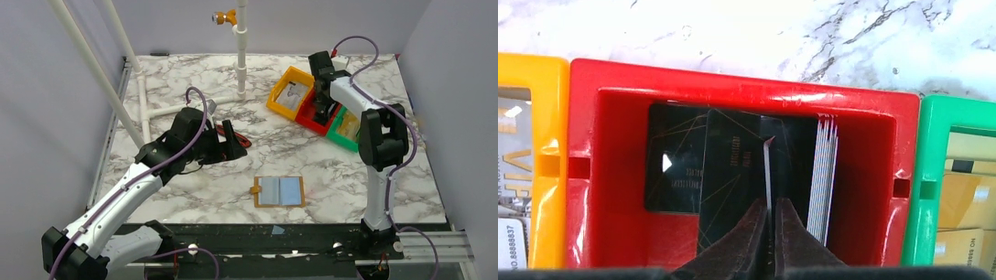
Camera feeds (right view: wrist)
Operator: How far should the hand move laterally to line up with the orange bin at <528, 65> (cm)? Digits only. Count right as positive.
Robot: -7.5
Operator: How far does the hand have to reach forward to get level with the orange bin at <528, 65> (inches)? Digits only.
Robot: 0.6
